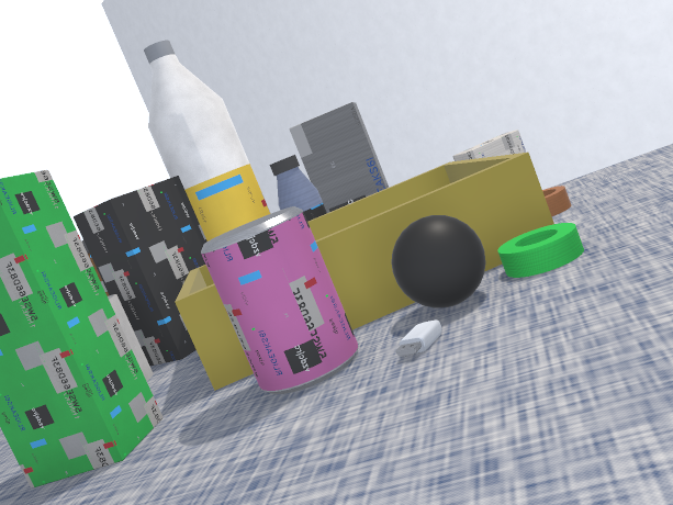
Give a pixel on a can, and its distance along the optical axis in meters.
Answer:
[281,301], 0.436 meters

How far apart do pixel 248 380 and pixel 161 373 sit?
173 millimetres

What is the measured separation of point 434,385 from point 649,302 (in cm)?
12.1

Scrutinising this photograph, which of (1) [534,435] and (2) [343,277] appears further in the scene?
(2) [343,277]

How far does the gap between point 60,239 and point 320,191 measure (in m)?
0.385

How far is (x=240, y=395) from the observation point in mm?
489

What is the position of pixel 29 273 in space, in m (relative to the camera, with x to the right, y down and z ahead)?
(-0.194, 0.013, 0.433)

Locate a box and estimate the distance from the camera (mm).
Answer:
[34, 325], 441 mm

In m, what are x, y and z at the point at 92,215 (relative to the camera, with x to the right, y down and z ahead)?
(-0.241, -0.036, 0.680)

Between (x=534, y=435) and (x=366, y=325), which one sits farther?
(x=366, y=325)

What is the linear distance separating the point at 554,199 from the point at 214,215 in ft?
1.140

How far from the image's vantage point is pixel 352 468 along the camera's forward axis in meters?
0.314

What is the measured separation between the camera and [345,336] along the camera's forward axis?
459mm

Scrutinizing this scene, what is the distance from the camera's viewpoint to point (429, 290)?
47.1 cm

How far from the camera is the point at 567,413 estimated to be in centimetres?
28.6

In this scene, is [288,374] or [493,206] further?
[493,206]

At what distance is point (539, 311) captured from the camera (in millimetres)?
416

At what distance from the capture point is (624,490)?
22.4 centimetres

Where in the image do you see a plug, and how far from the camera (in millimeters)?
[419,338], 424 millimeters

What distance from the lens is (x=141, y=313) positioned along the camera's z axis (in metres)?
0.692
